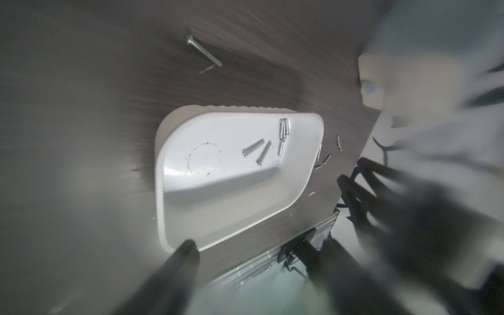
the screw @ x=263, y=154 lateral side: Right
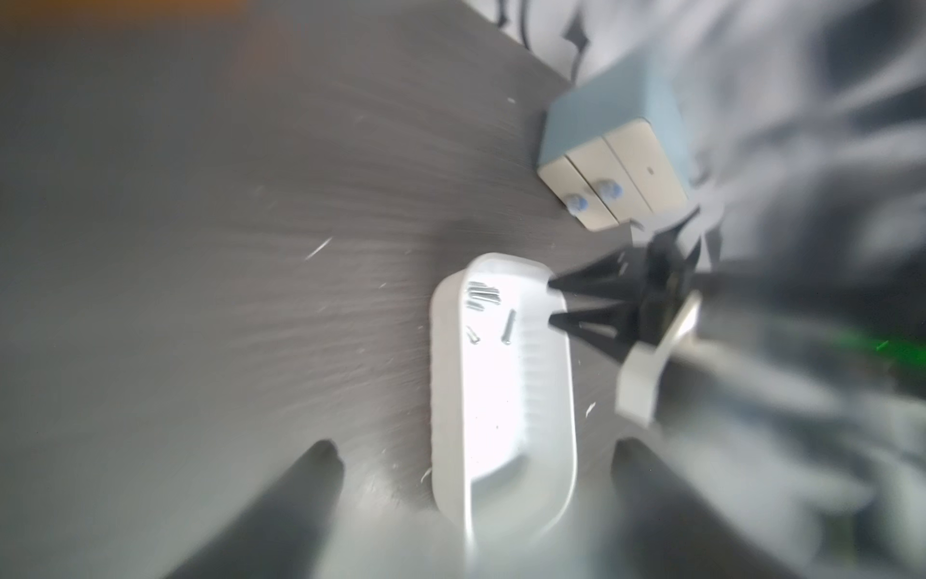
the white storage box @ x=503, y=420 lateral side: Right
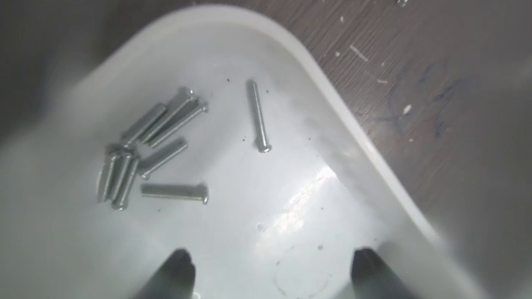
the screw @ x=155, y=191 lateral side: Left
